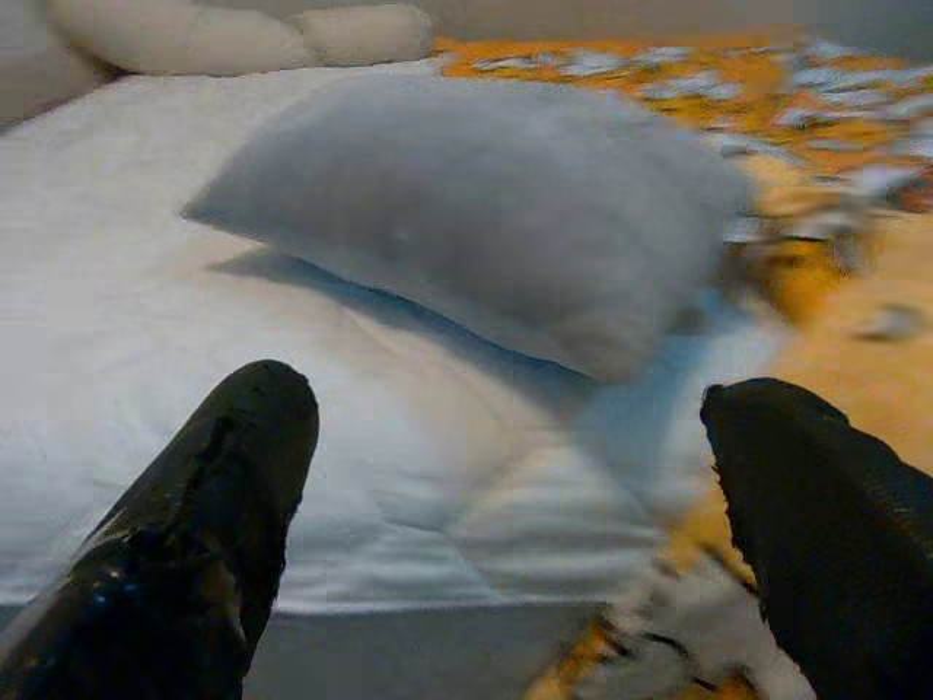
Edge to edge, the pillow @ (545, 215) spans 18.2 cm.
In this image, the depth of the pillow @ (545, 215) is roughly 34.8 cm.
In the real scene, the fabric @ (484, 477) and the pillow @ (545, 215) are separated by 16.9 cm, point to point.
